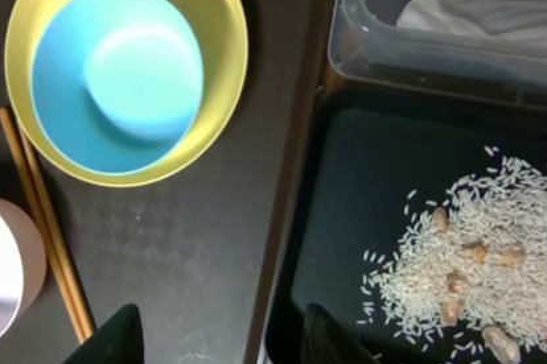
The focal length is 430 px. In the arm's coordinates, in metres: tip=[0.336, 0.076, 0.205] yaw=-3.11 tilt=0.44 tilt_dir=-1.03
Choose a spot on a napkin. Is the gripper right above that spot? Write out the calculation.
Napkin: pixel (511, 8)
Where the gripper would land: (285, 222)
Error right in the picture ~ 0.127 m
Error up in the picture ~ 0.130 m
Picture right, in the arm's axes = (cos(yaw), sin(yaw)) = (cos(-3.11), sin(-3.11)) = (-1.000, -0.032)
Picture up, in the arm's axes = (-sin(yaw), cos(yaw)) = (0.032, -1.000)
Move = error right * picture right + error up * picture up = 0.127 * (-1.000, -0.032) + 0.130 * (0.032, -1.000) = (-0.123, -0.134) m
Target = tip + move = (0.336, 0.076) + (-0.123, -0.134) = (0.213, -0.058) m
Length of the move = sqrt((-0.123)**2 + (-0.134)**2) = 0.182 m
Lined up (within 0.02 m)? 0.182 >= 0.02, so no
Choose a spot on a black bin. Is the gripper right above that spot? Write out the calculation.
Black bin: pixel (353, 186)
Where the gripper would land: (285, 222)
Error right in the picture ~ 0.045 m
Error up in the picture ~ 0.026 m
Picture right, in the arm's axes = (cos(yaw), sin(yaw)) = (cos(-3.11), sin(-3.11)) = (-1.000, -0.032)
Picture up, in the arm's axes = (-sin(yaw), cos(yaw)) = (0.032, -1.000)
Move = error right * picture right + error up * picture up = 0.045 * (-1.000, -0.032) + 0.026 * (0.032, -1.000) = (-0.044, -0.027) m
Target = tip + move = (0.336, 0.076) + (-0.044, -0.027) = (0.292, 0.049) m
Length of the move = sqrt((-0.044)**2 + (-0.027)**2) = 0.052 m
Lined up (within 0.02 m)? 0.052 >= 0.02, so no
